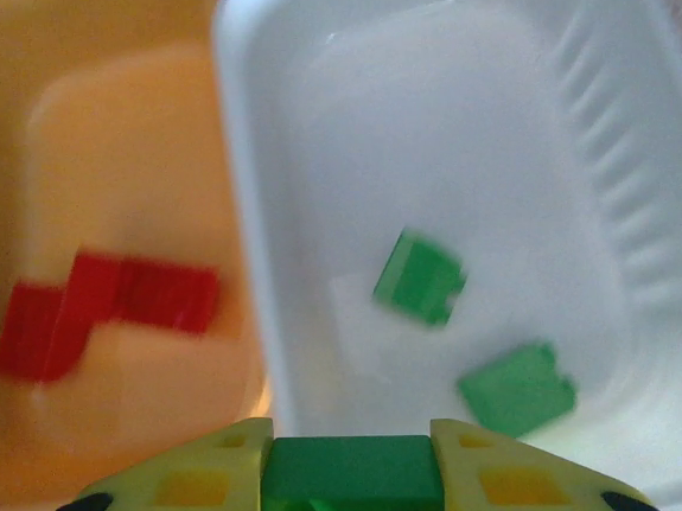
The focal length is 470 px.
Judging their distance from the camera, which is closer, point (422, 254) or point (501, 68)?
point (422, 254)

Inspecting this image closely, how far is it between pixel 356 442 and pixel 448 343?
0.477 feet

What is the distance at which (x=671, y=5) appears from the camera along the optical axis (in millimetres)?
231

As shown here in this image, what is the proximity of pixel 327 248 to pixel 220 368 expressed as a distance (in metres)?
0.079

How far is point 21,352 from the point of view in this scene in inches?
8.78

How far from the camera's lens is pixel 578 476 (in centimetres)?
6.5

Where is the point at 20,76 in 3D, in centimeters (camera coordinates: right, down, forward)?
(-17.9, -10.0, 26.3)

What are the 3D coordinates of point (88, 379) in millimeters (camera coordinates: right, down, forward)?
(-131, 65, 238)

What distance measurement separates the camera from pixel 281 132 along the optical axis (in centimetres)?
22.8

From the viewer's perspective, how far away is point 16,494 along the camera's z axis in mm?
185

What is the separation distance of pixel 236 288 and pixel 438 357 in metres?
0.104

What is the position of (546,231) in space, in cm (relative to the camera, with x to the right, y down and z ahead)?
(9.5, -1.1, 21.4)

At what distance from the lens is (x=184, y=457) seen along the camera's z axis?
73mm

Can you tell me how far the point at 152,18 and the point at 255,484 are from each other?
25.9 centimetres

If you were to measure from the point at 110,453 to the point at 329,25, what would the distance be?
24.3 centimetres

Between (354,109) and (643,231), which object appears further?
(354,109)

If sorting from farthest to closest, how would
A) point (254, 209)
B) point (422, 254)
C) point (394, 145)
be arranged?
point (394, 145)
point (422, 254)
point (254, 209)

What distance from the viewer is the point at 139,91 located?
0.890 feet

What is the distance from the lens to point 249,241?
0.556ft

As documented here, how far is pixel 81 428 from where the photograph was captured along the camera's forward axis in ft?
0.763

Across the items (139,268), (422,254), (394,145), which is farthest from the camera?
(394,145)

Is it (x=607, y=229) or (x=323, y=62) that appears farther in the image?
(x=323, y=62)
